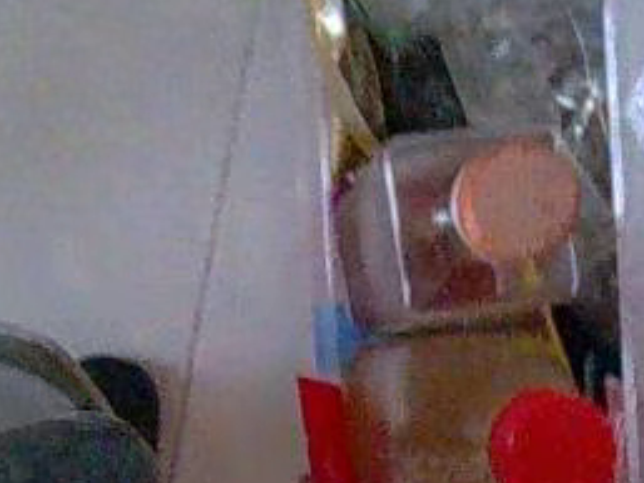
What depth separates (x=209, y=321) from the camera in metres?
0.633

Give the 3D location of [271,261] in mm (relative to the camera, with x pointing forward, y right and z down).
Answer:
(641, -31, 14)

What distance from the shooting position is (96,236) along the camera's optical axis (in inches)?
24.72

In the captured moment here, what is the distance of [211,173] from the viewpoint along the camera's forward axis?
2.096 ft

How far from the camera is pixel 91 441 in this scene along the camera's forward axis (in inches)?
3.69

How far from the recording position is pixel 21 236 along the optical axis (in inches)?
24.48

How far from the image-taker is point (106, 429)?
0.099 metres

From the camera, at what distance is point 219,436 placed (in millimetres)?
629

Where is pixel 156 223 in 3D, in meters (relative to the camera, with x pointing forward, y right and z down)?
(0.633, -0.101, -0.009)

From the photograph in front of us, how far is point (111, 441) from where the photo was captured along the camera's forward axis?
9.8 centimetres

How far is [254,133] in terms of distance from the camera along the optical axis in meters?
0.642
